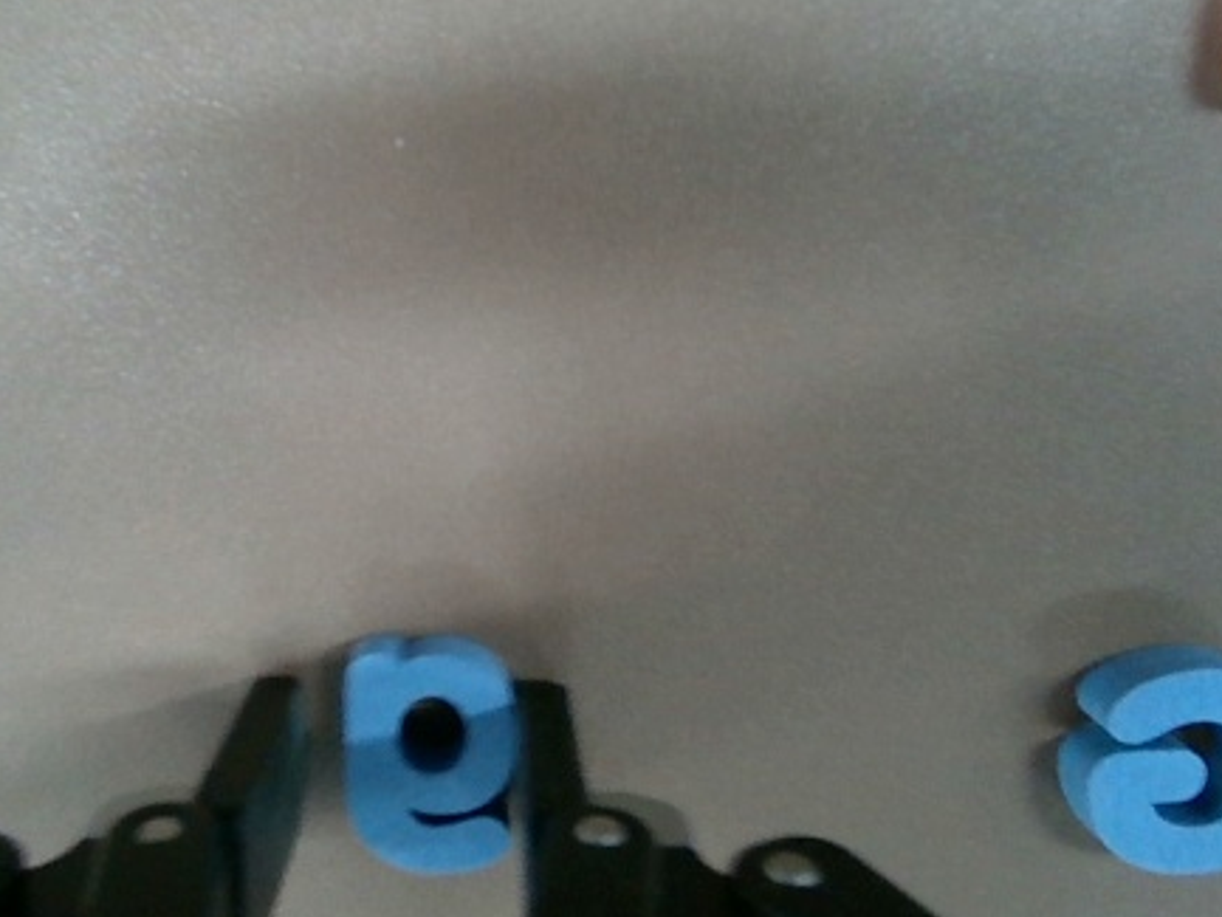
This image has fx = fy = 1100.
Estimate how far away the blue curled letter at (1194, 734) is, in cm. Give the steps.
Actual span ≈ 3.2 cm
Edge pixels: (1154, 869), (1220, 653)
Span in the image = √((1220 − 1154)² + (869 − 653)²) = 226 px
Distance from the camera = focal length × actual span / span in the image = 1100 × 3.2 / 226 = 15.6 cm
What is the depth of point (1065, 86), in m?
0.143
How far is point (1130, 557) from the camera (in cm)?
15.4
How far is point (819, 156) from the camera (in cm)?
14.4
